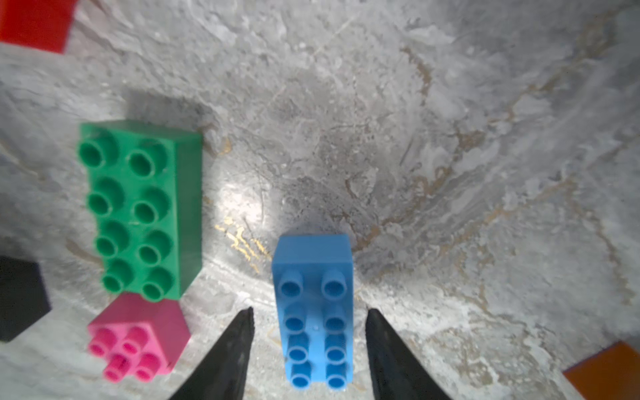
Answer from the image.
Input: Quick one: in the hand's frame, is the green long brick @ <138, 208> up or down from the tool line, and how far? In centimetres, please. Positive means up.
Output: 4.9
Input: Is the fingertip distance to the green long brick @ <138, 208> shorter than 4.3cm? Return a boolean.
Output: false
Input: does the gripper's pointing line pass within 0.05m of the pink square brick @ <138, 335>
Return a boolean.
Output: false
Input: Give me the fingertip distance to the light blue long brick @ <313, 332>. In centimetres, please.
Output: 0.5
